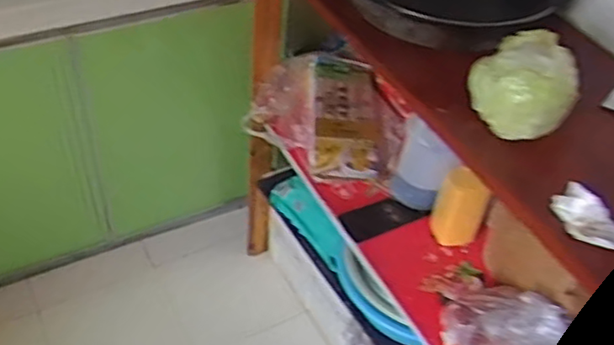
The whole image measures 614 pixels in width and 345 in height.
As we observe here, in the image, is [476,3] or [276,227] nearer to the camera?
[476,3]

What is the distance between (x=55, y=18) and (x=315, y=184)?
1.788 feet

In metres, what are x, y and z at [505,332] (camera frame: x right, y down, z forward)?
(0.266, 0.215, 0.881)

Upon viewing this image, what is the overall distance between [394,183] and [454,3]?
336 mm

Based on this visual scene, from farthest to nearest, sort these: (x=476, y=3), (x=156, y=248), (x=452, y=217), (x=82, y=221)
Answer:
1. (x=156, y=248)
2. (x=82, y=221)
3. (x=452, y=217)
4. (x=476, y=3)

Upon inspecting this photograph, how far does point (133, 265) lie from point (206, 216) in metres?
0.22

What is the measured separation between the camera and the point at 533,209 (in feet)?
2.30

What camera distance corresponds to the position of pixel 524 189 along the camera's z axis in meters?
0.71

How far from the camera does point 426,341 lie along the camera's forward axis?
100.3cm

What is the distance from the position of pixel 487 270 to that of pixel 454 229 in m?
0.08

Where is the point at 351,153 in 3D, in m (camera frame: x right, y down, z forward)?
(0.078, -0.034, 1.163)

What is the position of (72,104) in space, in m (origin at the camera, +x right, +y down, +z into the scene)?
(-0.457, -0.132, 1.278)

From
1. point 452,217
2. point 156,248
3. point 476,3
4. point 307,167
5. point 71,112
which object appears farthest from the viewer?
point 156,248

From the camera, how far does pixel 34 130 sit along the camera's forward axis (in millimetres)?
1280

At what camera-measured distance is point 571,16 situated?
91.0 cm

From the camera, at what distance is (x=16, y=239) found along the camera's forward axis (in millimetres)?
1441

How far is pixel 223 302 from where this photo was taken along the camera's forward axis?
1708 mm

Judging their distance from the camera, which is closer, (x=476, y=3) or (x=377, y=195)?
(x=476, y=3)

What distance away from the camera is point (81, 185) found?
1.41 metres

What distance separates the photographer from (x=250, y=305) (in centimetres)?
170.9

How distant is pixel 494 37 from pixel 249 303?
1.08 metres

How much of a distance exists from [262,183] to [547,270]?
2.427 ft

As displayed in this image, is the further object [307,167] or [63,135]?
[63,135]
